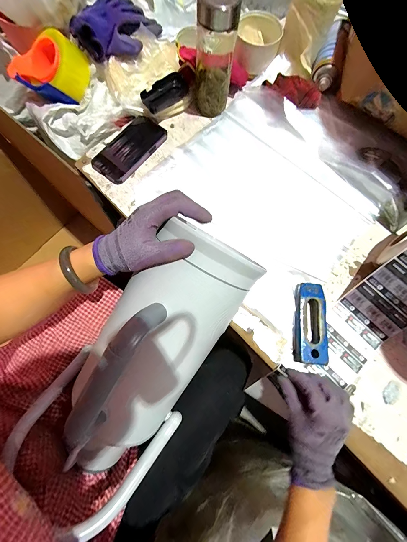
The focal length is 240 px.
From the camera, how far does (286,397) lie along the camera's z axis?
0.387m

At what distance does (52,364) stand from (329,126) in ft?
2.360

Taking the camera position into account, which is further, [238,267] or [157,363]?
[157,363]

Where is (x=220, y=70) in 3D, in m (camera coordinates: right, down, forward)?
(0.033, -0.392, 0.462)

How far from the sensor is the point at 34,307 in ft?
1.087

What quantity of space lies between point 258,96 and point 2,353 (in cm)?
73.5

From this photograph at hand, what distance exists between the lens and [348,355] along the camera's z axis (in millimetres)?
416

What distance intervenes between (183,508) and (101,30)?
979 mm

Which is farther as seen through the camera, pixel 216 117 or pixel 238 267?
pixel 216 117

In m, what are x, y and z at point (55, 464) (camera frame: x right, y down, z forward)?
(-0.221, 0.289, 0.353)

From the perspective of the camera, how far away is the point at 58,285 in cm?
31.8

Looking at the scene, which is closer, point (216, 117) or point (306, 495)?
point (306, 495)

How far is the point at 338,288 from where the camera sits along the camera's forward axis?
0.453 metres

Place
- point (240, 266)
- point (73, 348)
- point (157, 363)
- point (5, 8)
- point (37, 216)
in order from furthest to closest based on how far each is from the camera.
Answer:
point (37, 216) → point (5, 8) → point (73, 348) → point (157, 363) → point (240, 266)

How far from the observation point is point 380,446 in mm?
381

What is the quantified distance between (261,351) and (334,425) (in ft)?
0.460

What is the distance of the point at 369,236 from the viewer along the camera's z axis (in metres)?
0.482

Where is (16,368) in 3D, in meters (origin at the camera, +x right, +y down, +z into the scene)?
(-0.323, 0.169, 0.409)

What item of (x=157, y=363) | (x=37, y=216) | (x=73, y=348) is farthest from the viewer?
(x=37, y=216)

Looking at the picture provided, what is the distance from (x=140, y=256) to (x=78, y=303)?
8.56 inches

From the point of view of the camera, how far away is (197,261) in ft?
0.889

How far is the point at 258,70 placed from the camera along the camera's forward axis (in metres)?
0.557

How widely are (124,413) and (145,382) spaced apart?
0.179 ft
